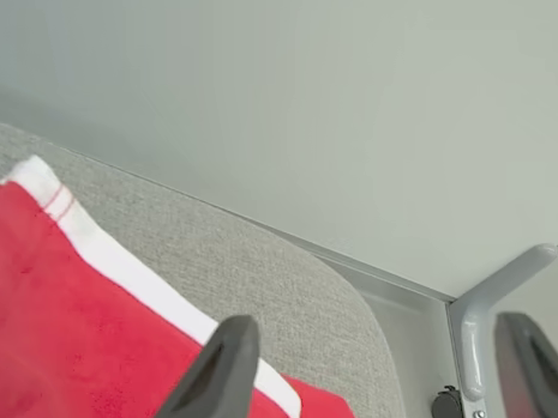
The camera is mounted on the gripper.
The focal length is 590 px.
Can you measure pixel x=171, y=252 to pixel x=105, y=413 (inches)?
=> About 3.9 in.
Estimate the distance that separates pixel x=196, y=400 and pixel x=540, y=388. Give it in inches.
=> About 2.0 in.
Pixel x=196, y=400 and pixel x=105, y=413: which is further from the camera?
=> Pixel x=105, y=413.
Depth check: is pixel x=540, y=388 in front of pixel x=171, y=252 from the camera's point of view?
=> Yes.
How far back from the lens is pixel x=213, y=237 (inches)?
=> About 11.5 in.
